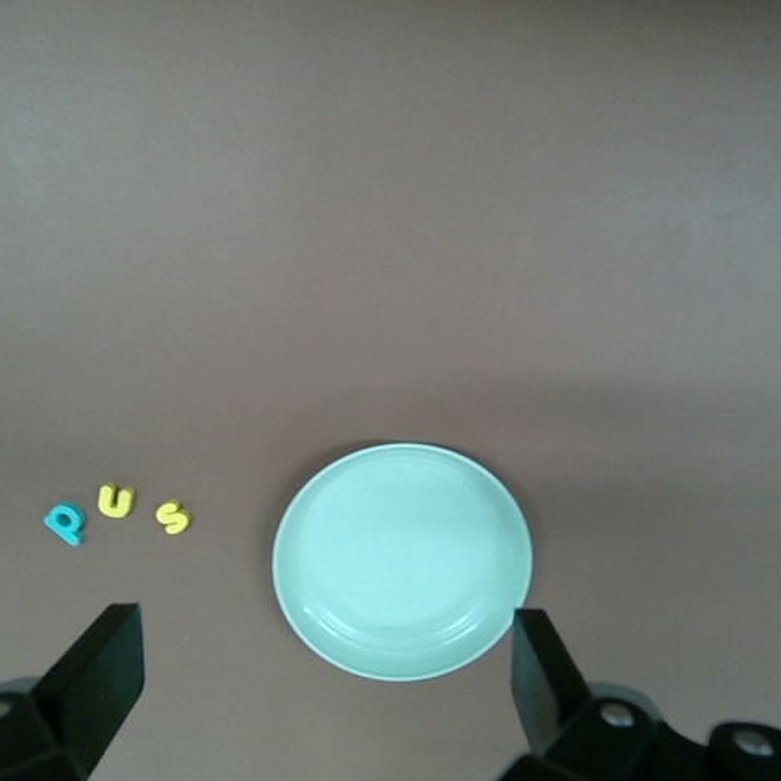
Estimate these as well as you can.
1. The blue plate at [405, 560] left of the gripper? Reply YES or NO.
NO.
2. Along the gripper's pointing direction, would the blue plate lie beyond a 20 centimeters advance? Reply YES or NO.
YES.
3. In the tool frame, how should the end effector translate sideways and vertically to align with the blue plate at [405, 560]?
Right 3.9 centimeters / down 11.2 centimeters.
